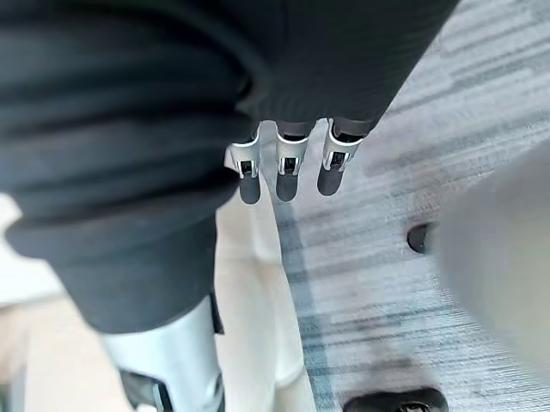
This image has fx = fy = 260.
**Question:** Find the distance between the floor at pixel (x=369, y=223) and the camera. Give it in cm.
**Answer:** Around 56.1 centimetres.

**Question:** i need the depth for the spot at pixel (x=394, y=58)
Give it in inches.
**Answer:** Around 2.6 inches.

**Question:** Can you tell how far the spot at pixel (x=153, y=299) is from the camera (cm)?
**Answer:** Around 6.1 centimetres.

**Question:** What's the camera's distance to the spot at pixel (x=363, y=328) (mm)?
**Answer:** Around 548 millimetres.

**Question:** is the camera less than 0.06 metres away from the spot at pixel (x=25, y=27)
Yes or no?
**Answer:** Yes.

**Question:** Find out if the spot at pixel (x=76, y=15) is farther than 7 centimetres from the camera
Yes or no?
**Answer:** No.

